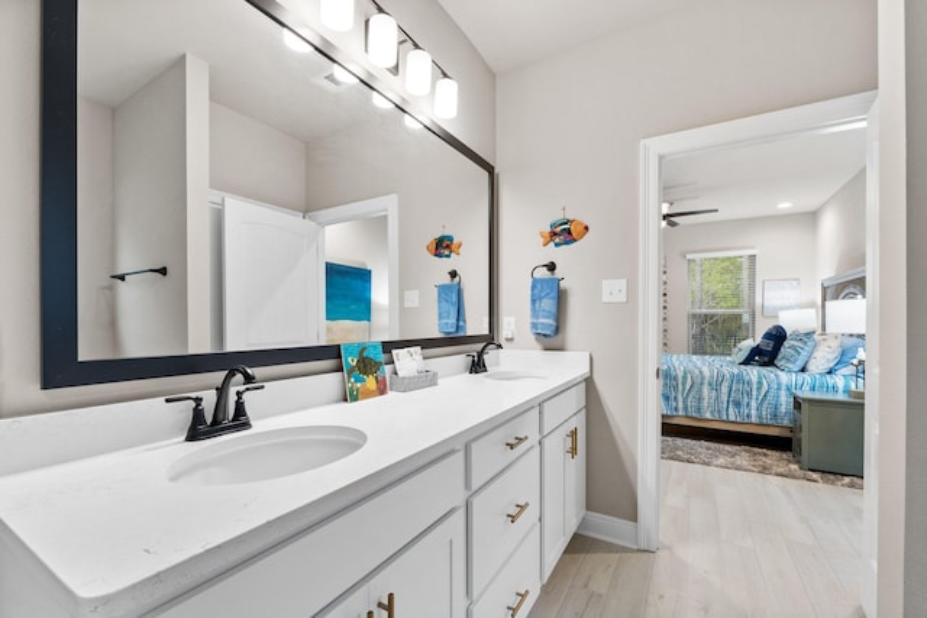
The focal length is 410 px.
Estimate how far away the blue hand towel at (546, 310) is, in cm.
219.3
